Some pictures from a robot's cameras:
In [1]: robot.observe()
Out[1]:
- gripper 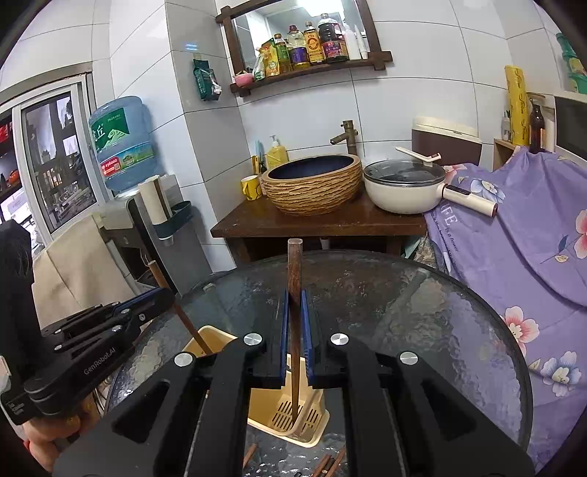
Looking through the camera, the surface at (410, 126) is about 83.1 cm away.
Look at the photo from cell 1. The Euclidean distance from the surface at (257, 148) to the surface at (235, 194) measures 26.9 cm.
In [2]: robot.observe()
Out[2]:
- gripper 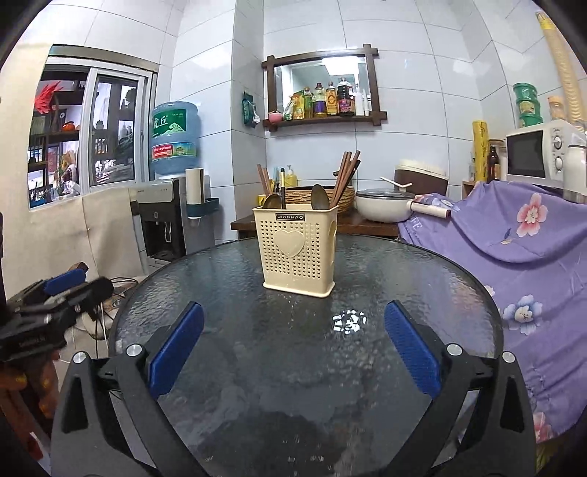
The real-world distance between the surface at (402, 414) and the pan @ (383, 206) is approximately 83.0 cm.
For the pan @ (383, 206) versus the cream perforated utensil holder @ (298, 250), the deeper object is the pan.
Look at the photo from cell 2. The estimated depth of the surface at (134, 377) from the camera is 5.2 cm.
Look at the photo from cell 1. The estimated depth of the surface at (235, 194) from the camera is 104.5 cm.
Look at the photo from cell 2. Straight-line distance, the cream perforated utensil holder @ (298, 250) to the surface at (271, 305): 10.6 cm.
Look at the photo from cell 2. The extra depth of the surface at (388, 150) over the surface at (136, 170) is 17.1 cm.
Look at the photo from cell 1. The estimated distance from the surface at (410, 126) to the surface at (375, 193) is 48.9 cm.
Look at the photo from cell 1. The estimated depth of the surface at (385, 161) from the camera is 74.8 cm.
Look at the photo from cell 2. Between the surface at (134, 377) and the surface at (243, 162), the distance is 125.2 cm.
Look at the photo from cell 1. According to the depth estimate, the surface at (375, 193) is 66.0 cm from the camera.
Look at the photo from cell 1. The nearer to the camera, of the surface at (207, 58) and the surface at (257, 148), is the surface at (207, 58).
